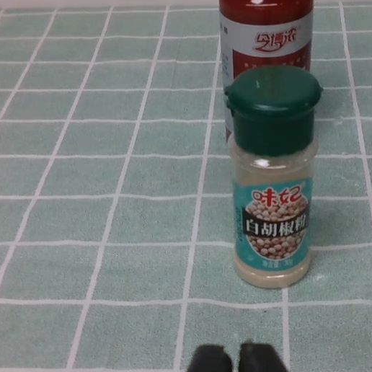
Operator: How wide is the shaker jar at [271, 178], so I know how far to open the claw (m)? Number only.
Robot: 0.033
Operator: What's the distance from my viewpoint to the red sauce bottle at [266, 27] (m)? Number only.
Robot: 0.333
